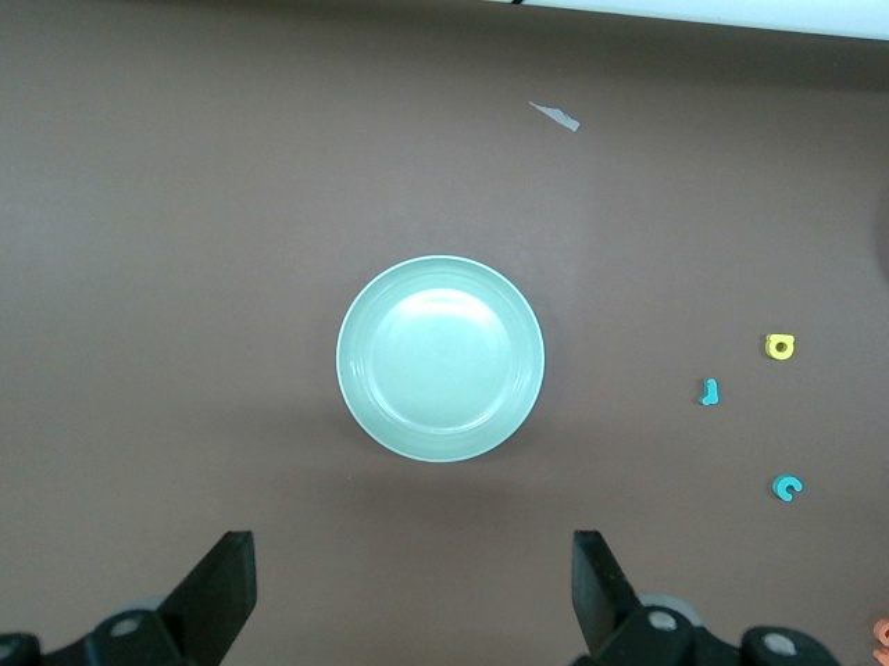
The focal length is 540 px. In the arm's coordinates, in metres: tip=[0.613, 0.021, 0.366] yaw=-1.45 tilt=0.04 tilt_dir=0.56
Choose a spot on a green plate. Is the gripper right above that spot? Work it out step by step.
Green plate: pixel (441, 357)
Spot straight below the gripper: (444, 381)
Error right in the picture ≈ -0.003 m
Error up in the picture ≈ 0.024 m
Picture right, in the arm's axes = (cos(yaw), sin(yaw)) = (cos(-1.45), sin(-1.45)) = (0.121, -0.993)
Picture up, in the arm's axes = (-sin(yaw), cos(yaw)) = (0.993, 0.121)
Move = error right × picture right + error up × picture up = -0.003 × (0.121, -0.993) + 0.024 × (0.993, 0.121) = (0.023, 0.006) m
Goal = tip + move = (0.613, 0.021) + (0.023, 0.006) = (0.636, 0.027) m
Distance to move = √(0.023² + 0.006²) = 0.024 m
Lined up (within 0.02 m)? 0.024 ≥ 0.02, so no
